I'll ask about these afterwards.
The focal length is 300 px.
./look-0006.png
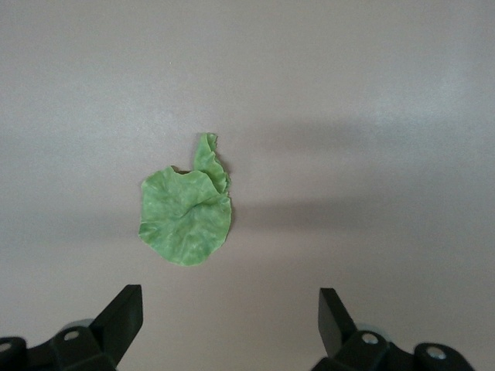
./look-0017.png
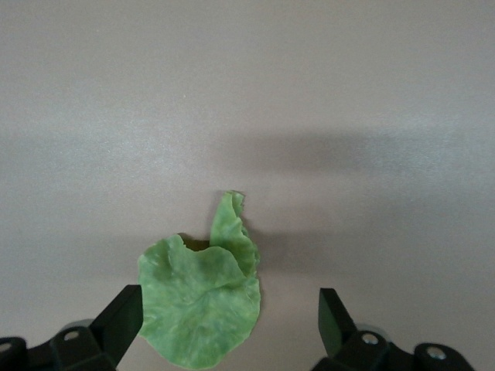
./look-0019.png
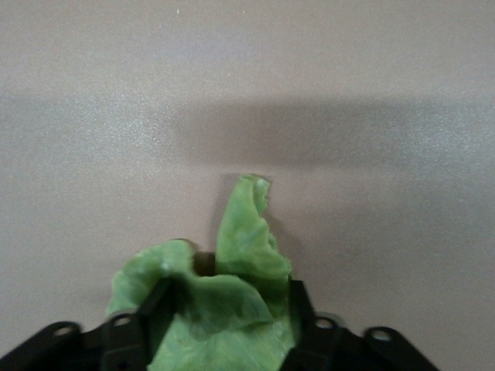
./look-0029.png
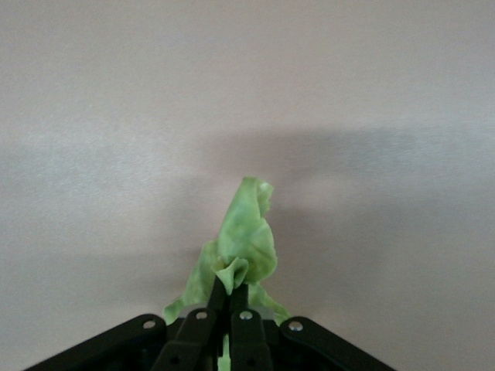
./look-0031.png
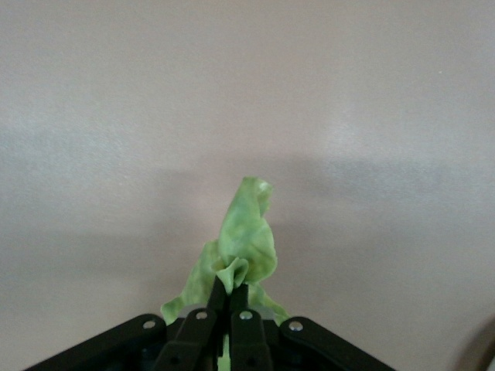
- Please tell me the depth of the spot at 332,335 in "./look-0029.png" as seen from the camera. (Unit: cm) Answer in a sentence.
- Relative to the camera, the spot at 332,335 in "./look-0029.png" sits at a depth of 10.5 cm.
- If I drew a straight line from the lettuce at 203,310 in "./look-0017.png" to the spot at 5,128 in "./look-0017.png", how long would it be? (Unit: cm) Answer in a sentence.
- Going straight from the lettuce at 203,310 in "./look-0017.png" to the spot at 5,128 in "./look-0017.png" covers 21.2 cm.
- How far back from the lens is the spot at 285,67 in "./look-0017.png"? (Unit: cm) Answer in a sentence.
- The distance between the camera and the spot at 285,67 in "./look-0017.png" comes out to 22.8 cm.
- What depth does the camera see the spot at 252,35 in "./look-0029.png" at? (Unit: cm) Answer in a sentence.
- Along the camera's viewing axis, the spot at 252,35 in "./look-0029.png" is 19.6 cm out.
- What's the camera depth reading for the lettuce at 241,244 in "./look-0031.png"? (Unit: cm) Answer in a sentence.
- The range from the camera to the lettuce at 241,244 in "./look-0031.png" is 14.7 cm.
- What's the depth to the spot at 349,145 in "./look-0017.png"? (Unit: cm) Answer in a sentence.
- The camera is separated from the spot at 349,145 in "./look-0017.png" by 23.5 cm.
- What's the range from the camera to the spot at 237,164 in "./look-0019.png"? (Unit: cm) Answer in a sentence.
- The range from the camera to the spot at 237,164 in "./look-0019.png" is 14.6 cm.
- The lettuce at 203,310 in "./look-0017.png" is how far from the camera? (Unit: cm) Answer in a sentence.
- The distance from the camera to the lettuce at 203,310 in "./look-0017.png" is 24.8 cm.
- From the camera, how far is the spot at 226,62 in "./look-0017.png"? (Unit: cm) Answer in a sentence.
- The range from the camera to the spot at 226,62 in "./look-0017.png" is 22.7 cm.
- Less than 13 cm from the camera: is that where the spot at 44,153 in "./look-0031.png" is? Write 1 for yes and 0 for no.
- 0
